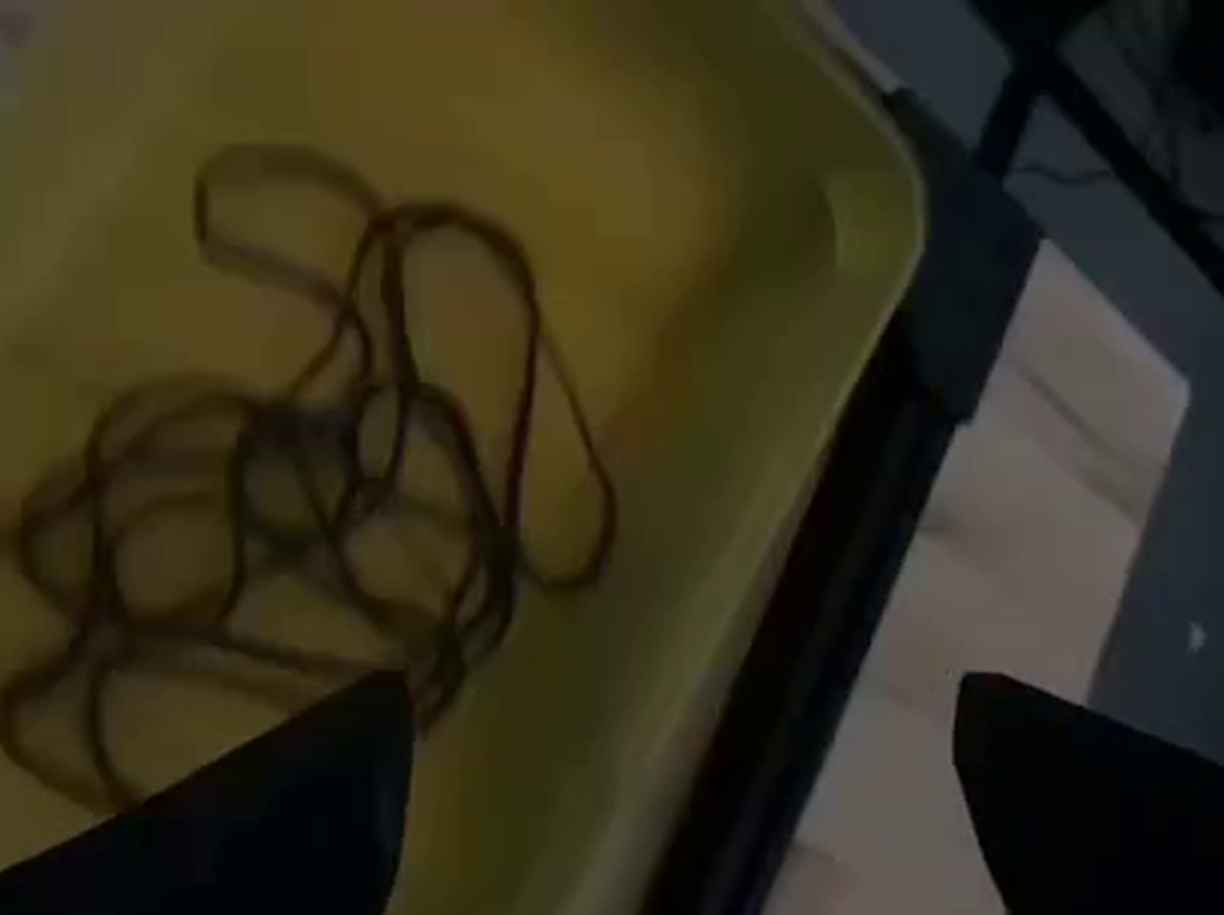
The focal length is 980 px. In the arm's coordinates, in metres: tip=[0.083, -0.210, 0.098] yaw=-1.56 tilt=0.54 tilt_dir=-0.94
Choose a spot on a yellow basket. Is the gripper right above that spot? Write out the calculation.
Yellow basket: at (806, 273)
Going straight down, the gripper lands at: (429, 604)
Offset right in the picture ≈ 0.069 m
Offset up in the picture ≈ 0.069 m
Picture right, in the arm's axes = (cos(yaw), sin(yaw)) = (cos(-1.56), sin(-1.56)) = (0.011, -1.000)
Picture up, in the arm's axes = (-sin(yaw), cos(yaw)) = (1.000, 0.011)
Move = offset right × picture right + offset up × picture up = 0.069 × (0.011, -1.000) + 0.069 × (1.000, 0.011) = (0.070, -0.068) m
Target = tip + move = (0.083, -0.210) + (0.070, -0.068) = (0.153, -0.278) m
Distance to move = √(0.070² + (-0.068)²) = 0.098 m
Lined up (within 0.02 m)? 0.098 ≥ 0.02, so no
